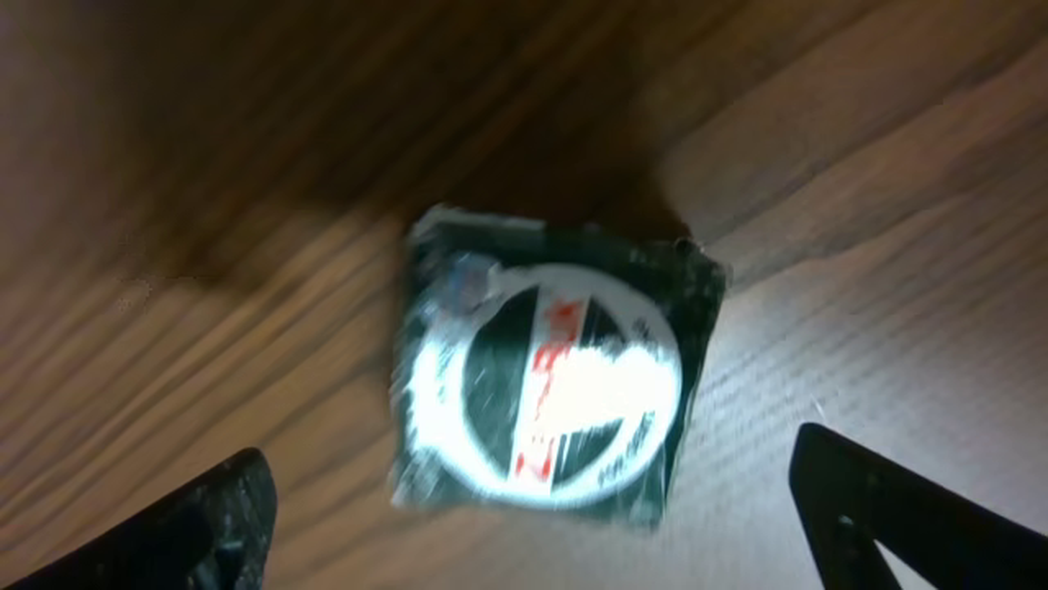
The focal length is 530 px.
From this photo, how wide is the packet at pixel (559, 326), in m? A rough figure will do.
0.06
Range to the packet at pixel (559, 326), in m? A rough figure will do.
0.10
